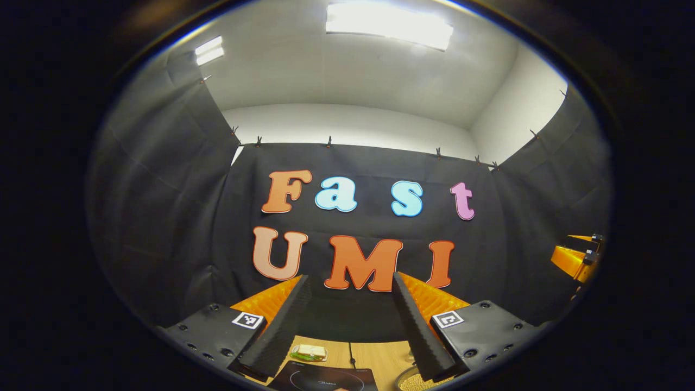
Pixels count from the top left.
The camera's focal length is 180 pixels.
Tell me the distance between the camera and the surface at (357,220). 800 mm
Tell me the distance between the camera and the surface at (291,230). 774 mm
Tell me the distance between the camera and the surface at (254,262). 702 mm
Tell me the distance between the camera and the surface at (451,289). 600 mm
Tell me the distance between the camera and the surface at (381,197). 859 mm
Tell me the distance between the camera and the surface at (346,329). 573 mm
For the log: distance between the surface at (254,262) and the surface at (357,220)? 557 mm
